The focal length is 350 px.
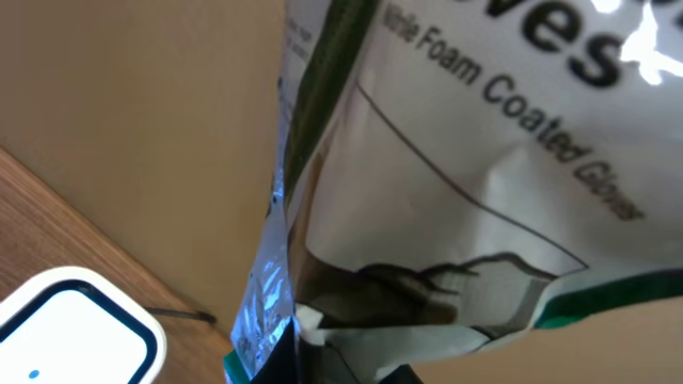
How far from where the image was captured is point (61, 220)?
11.09 inches

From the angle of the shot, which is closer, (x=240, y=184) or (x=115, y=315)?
(x=115, y=315)

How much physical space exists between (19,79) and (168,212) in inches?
5.30

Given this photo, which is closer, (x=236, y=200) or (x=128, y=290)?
(x=236, y=200)

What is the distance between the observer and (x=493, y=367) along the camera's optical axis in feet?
1.167

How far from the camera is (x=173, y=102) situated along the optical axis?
23.9 cm

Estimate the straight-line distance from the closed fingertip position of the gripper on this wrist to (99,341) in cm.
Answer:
17.0

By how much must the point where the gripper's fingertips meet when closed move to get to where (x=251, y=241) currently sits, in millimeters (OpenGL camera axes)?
(-75, -9, -204)

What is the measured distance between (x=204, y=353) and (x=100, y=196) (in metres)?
0.178

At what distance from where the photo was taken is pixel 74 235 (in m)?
0.284

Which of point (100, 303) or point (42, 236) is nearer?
point (100, 303)

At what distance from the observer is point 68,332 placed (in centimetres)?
18.1

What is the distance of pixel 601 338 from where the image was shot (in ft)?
1.038

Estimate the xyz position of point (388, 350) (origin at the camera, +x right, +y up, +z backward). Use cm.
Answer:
(1.0, -3.0, -6.6)

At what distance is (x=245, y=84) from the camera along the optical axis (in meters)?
0.228

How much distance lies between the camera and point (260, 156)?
0.255 metres

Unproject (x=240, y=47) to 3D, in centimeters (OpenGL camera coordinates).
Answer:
(-6.1, 9.0, -21.6)

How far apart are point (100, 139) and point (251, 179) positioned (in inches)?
4.60

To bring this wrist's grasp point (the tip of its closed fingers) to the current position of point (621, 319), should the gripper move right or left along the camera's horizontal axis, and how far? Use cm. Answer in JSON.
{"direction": "right", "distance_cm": 24.9}

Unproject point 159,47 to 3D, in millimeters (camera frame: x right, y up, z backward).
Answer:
(-115, 92, -220)

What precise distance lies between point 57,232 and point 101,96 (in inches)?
4.73

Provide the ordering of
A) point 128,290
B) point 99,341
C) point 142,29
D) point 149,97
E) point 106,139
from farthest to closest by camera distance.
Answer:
point 128,290 → point 106,139 → point 149,97 → point 142,29 → point 99,341

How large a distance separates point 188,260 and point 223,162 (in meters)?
0.114

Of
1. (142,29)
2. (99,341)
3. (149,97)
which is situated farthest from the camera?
(149,97)

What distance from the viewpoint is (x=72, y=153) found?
0.877 ft

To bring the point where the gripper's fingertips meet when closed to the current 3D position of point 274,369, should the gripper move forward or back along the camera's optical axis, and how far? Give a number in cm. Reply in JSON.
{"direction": "back", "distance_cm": 3.5}

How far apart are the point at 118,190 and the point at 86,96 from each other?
77 mm
